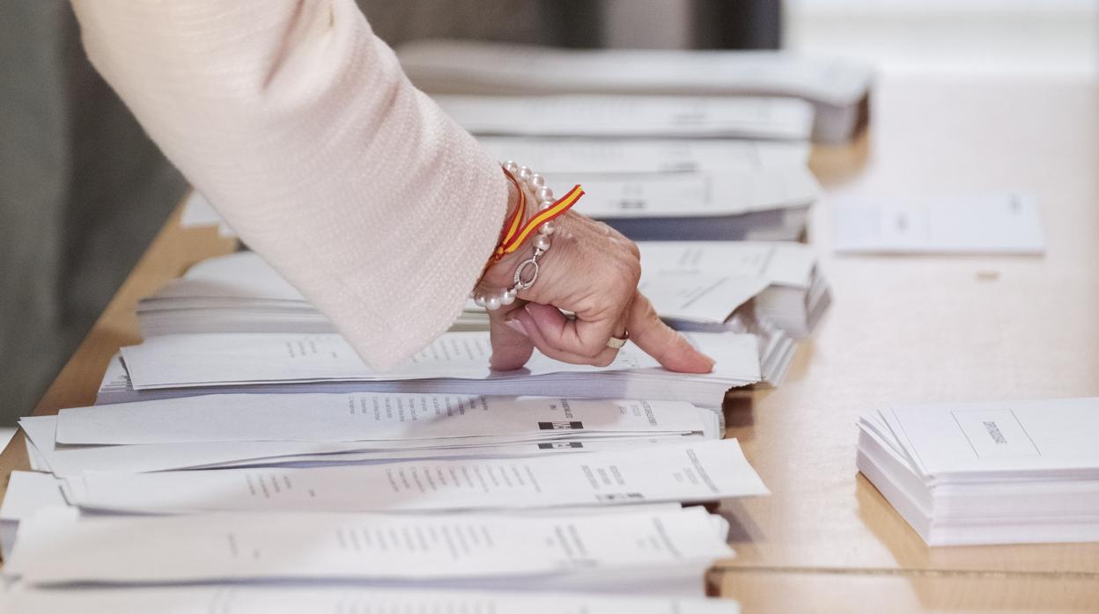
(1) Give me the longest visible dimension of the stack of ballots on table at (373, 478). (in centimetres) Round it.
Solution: 32 cm.
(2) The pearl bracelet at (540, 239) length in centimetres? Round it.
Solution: 6 cm.
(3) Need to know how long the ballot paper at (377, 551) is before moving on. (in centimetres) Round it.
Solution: 28 cm.
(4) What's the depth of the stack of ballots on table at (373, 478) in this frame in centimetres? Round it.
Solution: 80 cm.
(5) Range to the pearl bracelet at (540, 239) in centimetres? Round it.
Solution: 84 cm.
